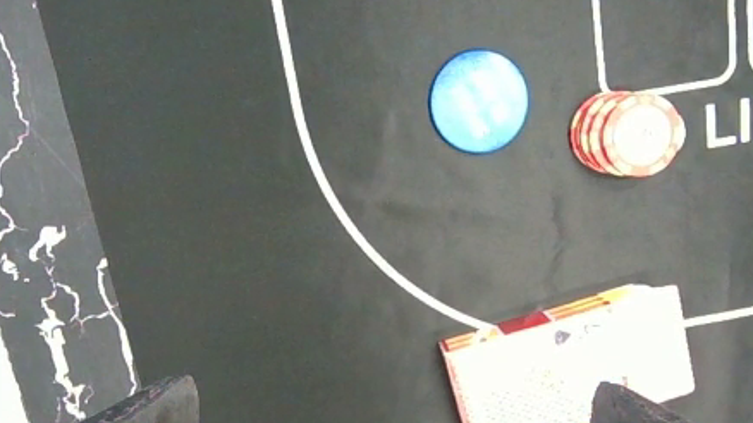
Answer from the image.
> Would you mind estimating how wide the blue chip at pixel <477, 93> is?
It measures about 4.8 cm.
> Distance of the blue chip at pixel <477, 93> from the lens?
Approximately 33.0 cm.
